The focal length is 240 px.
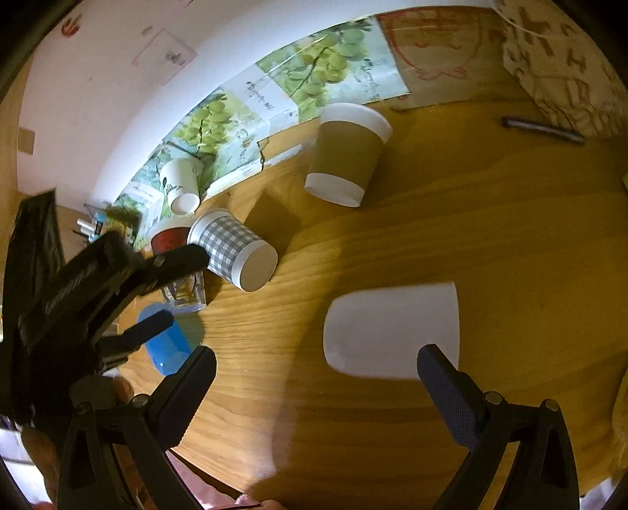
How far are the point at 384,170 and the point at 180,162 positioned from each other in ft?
1.08

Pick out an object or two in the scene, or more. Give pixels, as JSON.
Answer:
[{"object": "pen", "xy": [542, 130]}, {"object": "plain white cup", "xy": [393, 334]}]

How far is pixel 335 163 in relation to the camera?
0.591ft

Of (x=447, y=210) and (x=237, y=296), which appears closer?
(x=447, y=210)

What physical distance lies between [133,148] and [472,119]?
20.04 inches

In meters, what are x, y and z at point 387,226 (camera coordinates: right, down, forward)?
(0.061, -0.045, 0.205)

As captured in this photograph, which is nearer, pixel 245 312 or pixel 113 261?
pixel 113 261

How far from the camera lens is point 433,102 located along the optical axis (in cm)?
19.5

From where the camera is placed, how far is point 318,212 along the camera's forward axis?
0.24 m

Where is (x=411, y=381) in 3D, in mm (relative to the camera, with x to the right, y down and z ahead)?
(75, 84, 172)

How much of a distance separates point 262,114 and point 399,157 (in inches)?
8.76

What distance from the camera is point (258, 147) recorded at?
1.013 ft

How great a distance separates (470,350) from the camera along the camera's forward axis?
6.12 inches

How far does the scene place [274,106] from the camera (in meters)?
0.28

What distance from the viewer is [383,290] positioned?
0.632 ft

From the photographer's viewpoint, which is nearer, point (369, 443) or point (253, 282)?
point (369, 443)

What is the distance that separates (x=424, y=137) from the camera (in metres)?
0.20

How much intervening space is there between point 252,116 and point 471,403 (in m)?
0.40
